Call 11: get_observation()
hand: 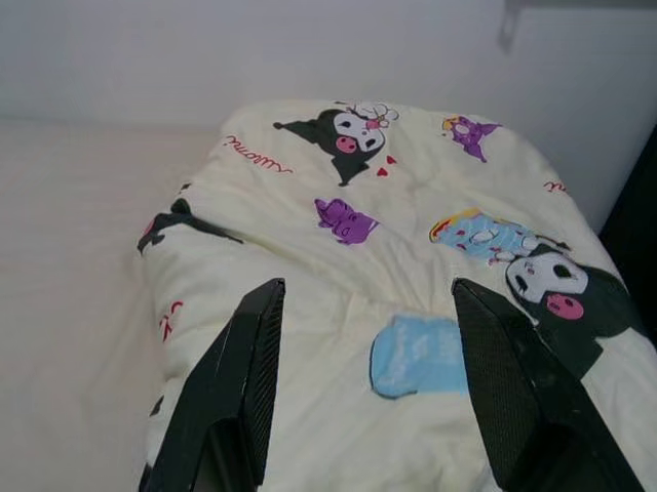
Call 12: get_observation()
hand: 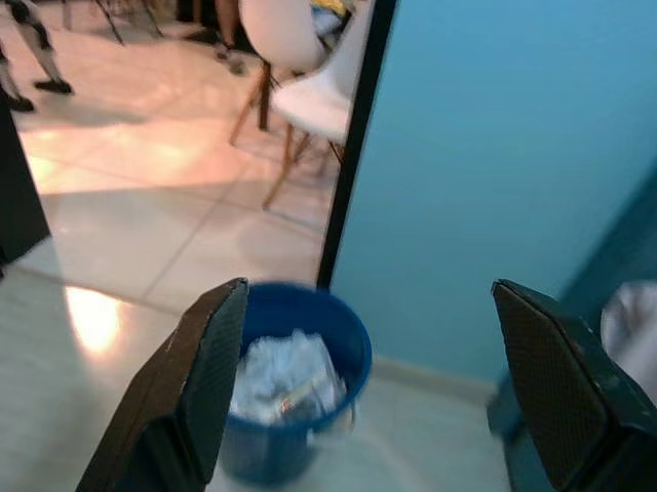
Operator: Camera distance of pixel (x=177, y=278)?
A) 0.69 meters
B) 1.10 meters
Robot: B
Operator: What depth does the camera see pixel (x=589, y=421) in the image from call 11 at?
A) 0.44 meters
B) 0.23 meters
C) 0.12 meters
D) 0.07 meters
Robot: D
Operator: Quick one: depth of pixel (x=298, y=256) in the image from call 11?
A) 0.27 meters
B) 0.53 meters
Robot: B
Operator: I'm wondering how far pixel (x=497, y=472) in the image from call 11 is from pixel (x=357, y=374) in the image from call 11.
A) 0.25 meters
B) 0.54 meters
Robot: A
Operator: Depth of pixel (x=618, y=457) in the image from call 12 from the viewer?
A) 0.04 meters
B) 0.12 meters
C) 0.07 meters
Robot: C
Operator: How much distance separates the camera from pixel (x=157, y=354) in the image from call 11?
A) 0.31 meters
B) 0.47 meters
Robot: B
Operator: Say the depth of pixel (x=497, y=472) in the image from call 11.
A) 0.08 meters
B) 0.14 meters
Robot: A
